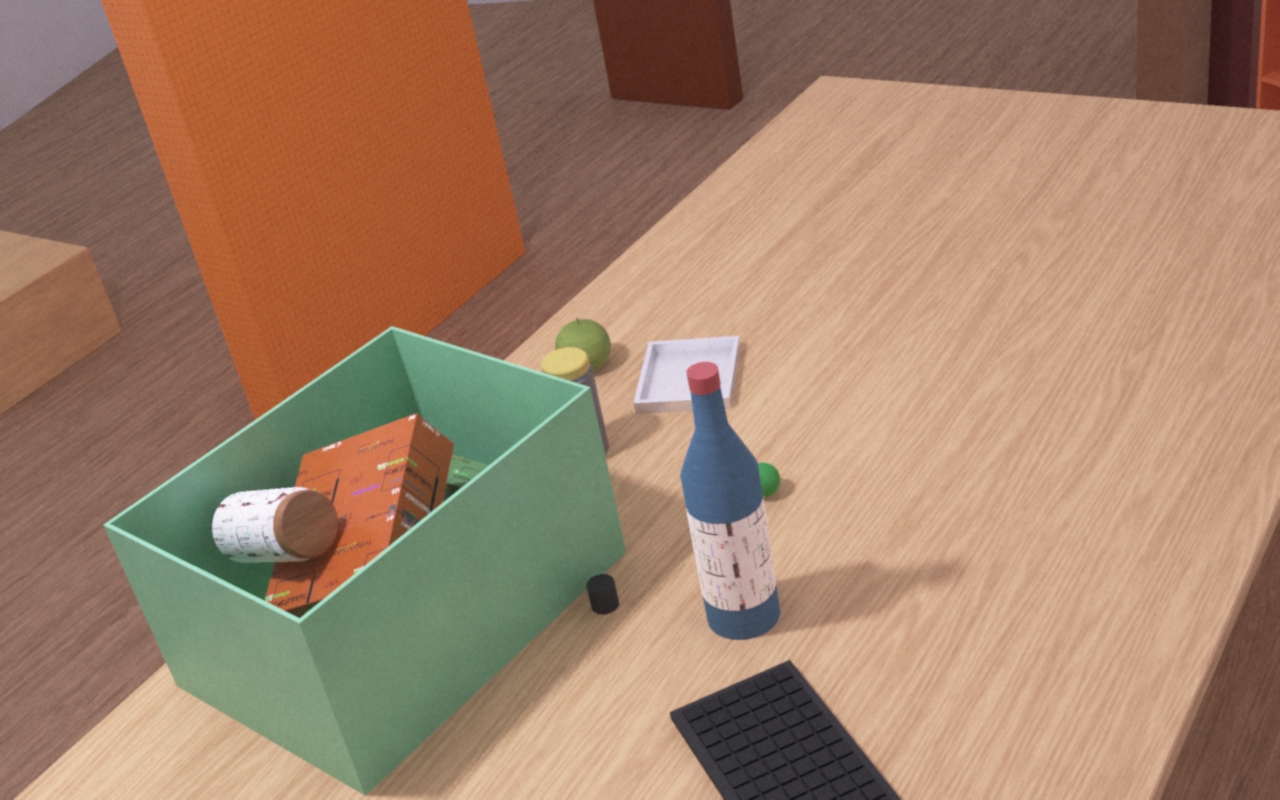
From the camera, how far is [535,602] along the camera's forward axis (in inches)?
62.36

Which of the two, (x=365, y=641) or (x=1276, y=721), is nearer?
(x=365, y=641)

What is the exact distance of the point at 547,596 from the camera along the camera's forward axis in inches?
62.89

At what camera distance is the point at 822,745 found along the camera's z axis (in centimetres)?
138.6

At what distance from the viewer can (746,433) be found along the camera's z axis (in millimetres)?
1840

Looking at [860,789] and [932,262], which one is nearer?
[860,789]

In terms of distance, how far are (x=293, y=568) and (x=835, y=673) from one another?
55.1 centimetres

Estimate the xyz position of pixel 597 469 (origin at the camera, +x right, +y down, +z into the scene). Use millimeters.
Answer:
(-45, 73, 1613)

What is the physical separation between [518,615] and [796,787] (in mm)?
361

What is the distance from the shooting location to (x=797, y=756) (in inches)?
54.34

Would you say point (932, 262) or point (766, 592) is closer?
point (766, 592)

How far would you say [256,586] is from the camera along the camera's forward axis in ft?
5.497

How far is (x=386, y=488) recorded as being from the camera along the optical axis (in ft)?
5.024

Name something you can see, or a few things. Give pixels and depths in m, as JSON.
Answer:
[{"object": "tray", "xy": [671, 367], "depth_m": 1.985}, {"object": "cap", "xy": [602, 594], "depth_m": 1.594}]

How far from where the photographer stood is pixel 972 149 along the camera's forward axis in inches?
93.33

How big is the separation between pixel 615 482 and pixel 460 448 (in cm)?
18.5

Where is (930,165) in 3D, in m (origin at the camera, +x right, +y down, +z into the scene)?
(0.445, -0.359, 2.349)

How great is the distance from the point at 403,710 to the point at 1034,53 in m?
3.288
